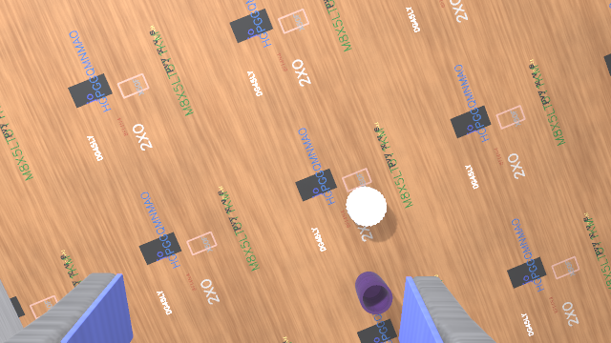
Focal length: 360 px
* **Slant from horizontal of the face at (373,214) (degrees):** 0
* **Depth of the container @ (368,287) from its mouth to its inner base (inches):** 1.3
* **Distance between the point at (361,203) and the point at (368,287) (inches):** 3.3
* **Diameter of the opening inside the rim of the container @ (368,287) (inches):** 1.1
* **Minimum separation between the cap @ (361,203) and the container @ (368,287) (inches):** 2.1
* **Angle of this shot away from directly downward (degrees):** 4
